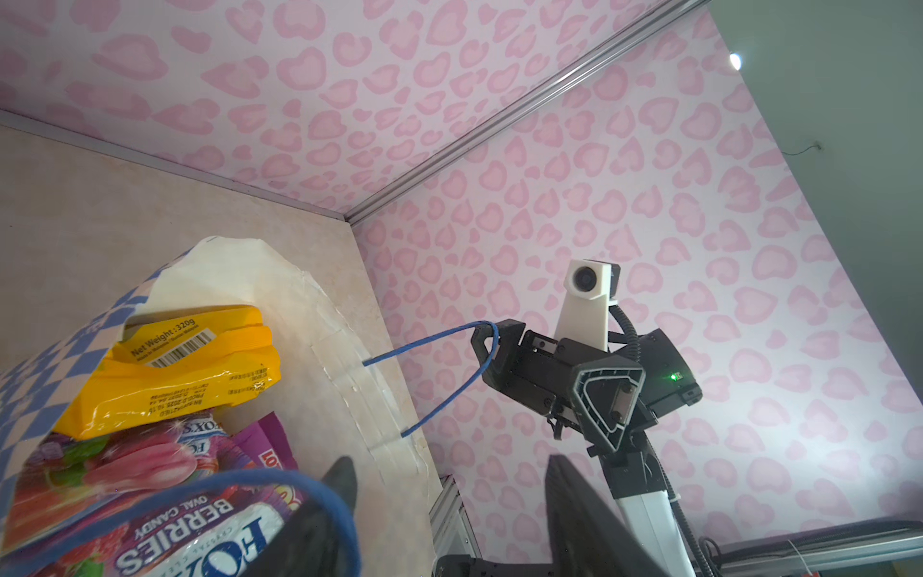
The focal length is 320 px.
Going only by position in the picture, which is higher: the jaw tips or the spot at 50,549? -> The jaw tips are higher in the picture.
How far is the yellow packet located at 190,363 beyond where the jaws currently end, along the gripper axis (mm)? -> The yellow packet located at 190,363: 131 millimetres.
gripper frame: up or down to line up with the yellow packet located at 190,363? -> To aim directly at the yellow packet located at 190,363, the end effector must shift, in its own frame, down.
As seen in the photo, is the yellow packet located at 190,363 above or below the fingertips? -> The yellow packet located at 190,363 appears above the fingertips in the photo.
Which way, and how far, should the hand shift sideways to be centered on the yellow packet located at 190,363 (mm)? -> Best guess: 189 millimetres left.
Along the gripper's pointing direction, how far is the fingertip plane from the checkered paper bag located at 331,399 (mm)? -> Approximately 175 millimetres.
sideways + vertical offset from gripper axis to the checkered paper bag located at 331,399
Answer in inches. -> The sideways and vertical offset from the gripper's axis to the checkered paper bag located at 331,399 is 4.4 inches left and 5.6 inches down.
